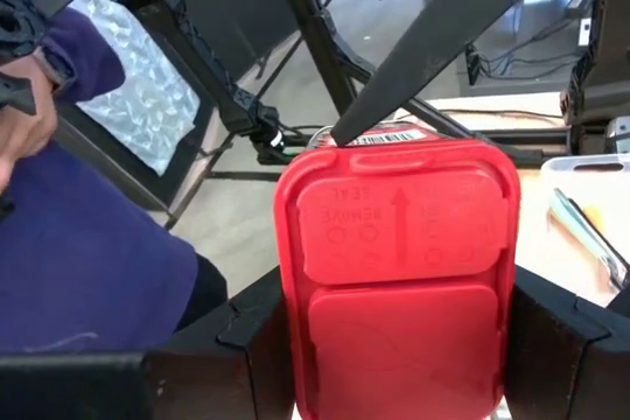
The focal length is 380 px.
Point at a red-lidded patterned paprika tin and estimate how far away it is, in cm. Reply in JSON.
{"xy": [393, 280], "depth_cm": 6.9}
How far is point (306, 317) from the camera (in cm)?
7.2
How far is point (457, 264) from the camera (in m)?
0.068
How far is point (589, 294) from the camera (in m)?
0.459
